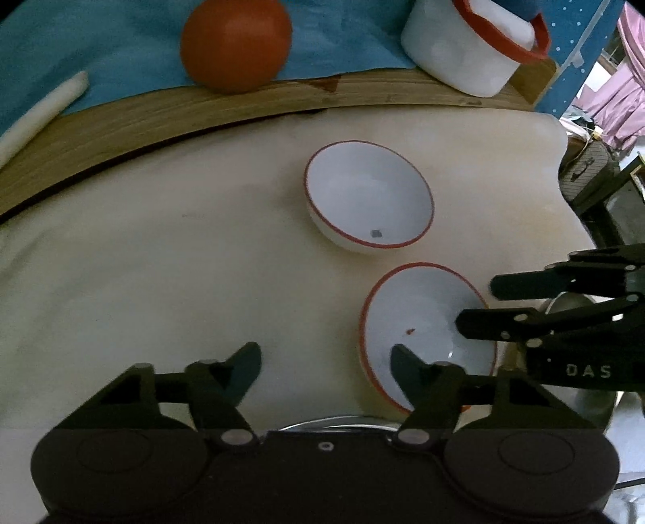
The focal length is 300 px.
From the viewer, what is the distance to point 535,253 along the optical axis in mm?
246

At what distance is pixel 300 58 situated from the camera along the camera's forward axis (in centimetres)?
17.7

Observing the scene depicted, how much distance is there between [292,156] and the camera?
221 millimetres

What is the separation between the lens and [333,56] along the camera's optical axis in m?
0.19

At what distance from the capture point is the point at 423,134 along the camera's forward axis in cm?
24.9

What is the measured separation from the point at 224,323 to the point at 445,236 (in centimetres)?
17.6

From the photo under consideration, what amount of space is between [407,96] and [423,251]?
0.12 metres

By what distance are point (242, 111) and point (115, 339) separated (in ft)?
0.52

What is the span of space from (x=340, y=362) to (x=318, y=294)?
4.4cm

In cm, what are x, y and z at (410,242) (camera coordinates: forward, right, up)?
(17.7, 4.9, 1.8)

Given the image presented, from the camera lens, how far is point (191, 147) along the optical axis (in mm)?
194

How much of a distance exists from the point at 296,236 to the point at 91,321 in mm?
149

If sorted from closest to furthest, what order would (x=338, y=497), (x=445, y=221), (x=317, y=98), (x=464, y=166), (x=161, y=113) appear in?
(x=338, y=497) < (x=161, y=113) < (x=317, y=98) < (x=445, y=221) < (x=464, y=166)

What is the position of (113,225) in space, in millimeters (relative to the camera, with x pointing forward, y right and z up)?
(170, -149, 33)

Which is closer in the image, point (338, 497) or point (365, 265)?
point (338, 497)

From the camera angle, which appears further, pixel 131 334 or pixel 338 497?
pixel 131 334

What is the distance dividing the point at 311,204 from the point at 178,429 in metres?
0.14

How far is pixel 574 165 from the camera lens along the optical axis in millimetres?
1460

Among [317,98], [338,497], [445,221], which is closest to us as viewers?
[338,497]

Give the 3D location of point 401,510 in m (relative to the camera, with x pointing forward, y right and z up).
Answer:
(0.037, 0.012, -0.039)

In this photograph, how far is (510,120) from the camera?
9.88 inches

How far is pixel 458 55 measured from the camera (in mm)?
185

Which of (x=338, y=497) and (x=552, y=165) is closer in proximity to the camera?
(x=338, y=497)
